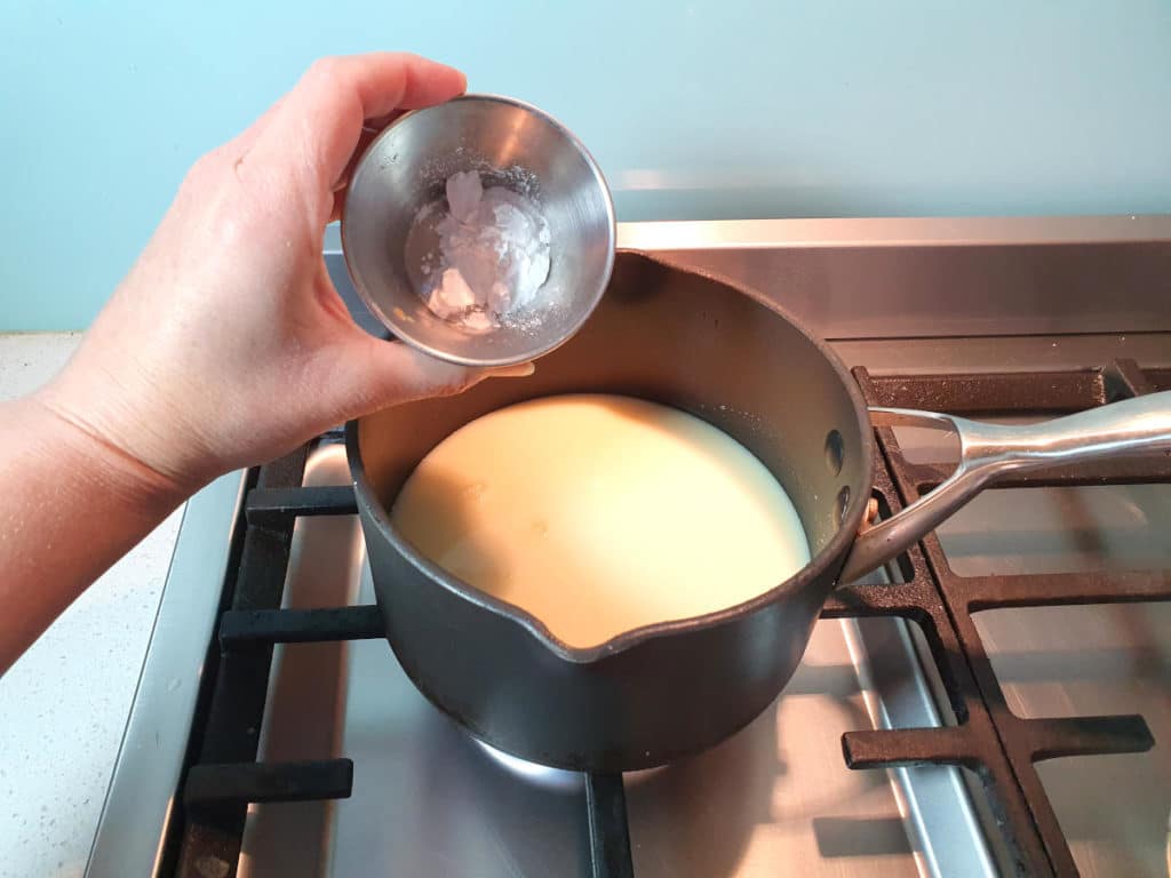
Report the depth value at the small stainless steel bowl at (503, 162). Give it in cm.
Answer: 32.2 centimeters
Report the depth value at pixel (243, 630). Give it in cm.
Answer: 32.4 centimeters
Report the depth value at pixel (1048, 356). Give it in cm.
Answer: 45.1 centimeters
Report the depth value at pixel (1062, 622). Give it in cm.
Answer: 37.4 centimeters
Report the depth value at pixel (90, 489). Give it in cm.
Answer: 28.4 centimeters
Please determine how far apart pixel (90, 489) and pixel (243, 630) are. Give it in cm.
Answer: 6.0 centimeters
